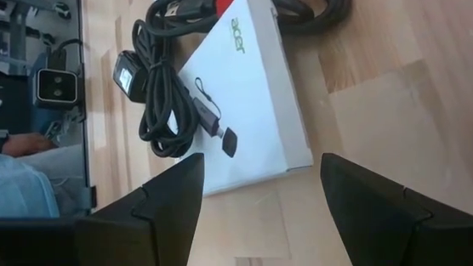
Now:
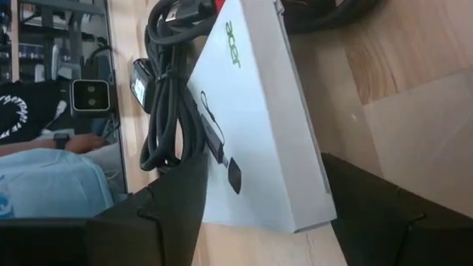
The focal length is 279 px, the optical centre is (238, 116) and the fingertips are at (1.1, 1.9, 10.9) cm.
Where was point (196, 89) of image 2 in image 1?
[189, 77]
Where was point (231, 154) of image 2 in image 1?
[227, 125]
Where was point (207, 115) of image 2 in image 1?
[201, 97]
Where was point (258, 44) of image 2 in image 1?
[260, 36]
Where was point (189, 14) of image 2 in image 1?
[190, 11]
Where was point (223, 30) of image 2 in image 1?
[227, 25]
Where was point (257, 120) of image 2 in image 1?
[259, 93]
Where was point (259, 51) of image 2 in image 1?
[261, 41]
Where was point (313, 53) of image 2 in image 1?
[293, 52]
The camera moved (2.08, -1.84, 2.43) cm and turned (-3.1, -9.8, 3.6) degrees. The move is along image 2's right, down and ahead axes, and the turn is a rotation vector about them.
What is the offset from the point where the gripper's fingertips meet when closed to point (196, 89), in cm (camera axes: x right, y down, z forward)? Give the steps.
Same point in image 1: (189, 77)
Lens distortion: small
With the camera's turn undone = (189, 77) rotated by (3.1, 9.8, -3.6) degrees = (234, 64)
Shift in x = 234 - 196 = 38 px
Pixels from centre = 234 - 238 = -4 px
Depth = (focal length * move right - pixels from centre * move ahead) / shift = (279 * 2.08 - (-4) * 2.43) / 38 = (580.32 - (-9.72)) / 38 = 590.04 / 38 = 15.5 cm
Right of the camera = (x - centre x) * depth / focal length = (196 - 238) * 15.5 / 279 = -2.3 cm
Down from the camera = (y - centre y) * depth / focal length = (89 - 116) * 15.5 / 279 = -1.5 cm
Offset = (right, down, depth) - fingertips = (-2.3, -1.5, 15.5) - (1.1, 1.9, 10.9) = (-3.4, -3.4, 4.6) cm
Between the fingers? no
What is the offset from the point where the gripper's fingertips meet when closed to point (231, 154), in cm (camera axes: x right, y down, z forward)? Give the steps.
Same point in image 1: (227, 125)
Lens distortion: small
With the camera's turn undone = (227, 125) rotated by (3.1, 9.8, -3.6) degrees = (275, 109)
Shift in y = 109 - 154 = -45 px
Pixels from centre = 109 - 116 = -7 px
Depth = (focal length * move down - pixels from centre * move ahead) / shift = (279 * (-1.84) - (-7) * 2.43) / (-45) = (-513.36 - (-17.01)) / (-45) = -496.35 / (-45) = 11.0 cm
Right of the camera = (x - centre x) * depth / focal length = (231 - 238) * 11.0 / 279 = -0.3 cm
Down from the camera = (y - centre y) * depth / focal length = (154 - 116) * 11.0 / 279 = 1.5 cm
Offset = (right, down, depth) - fingertips = (-0.3, 1.5, 11.0) - (1.1, 1.9, 10.9) = (-1.4, -0.4, 0.1) cm
Between the fingers? yes
